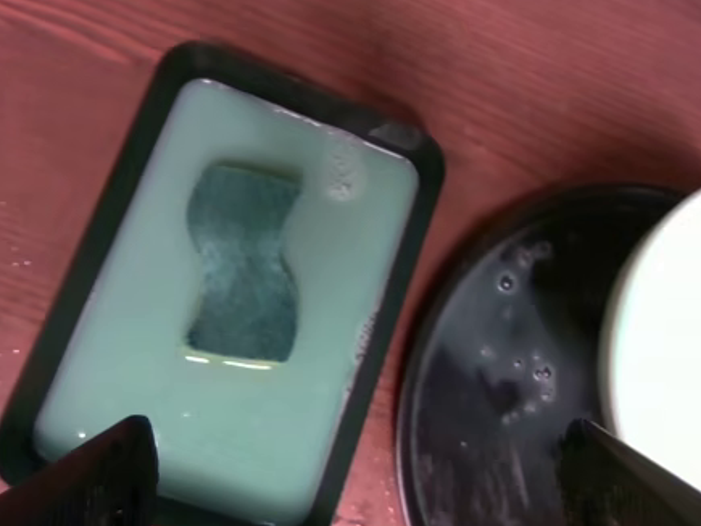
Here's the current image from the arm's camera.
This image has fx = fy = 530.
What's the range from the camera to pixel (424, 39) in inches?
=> About 15.1 inches.
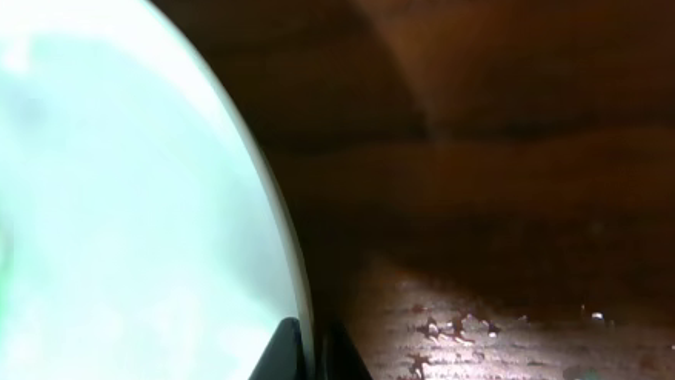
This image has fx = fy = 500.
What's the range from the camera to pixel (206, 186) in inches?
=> About 4.0 inches.
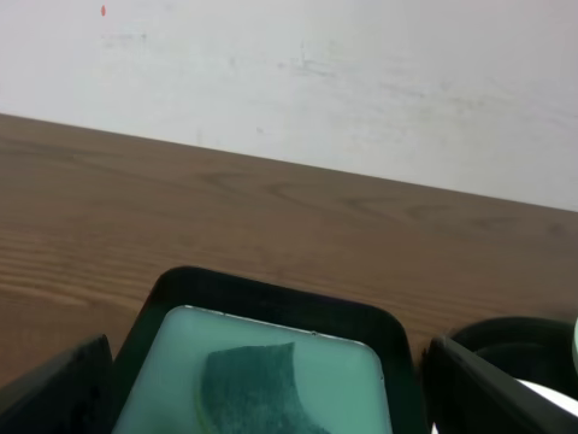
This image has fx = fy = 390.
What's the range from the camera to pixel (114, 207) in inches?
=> About 16.2 inches.
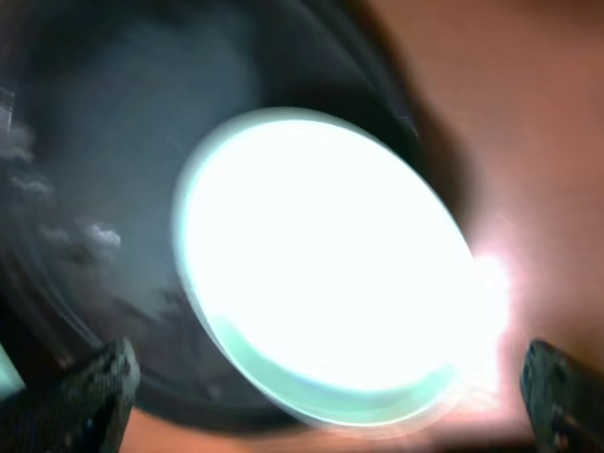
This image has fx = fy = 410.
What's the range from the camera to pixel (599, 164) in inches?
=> About 7.5 inches.
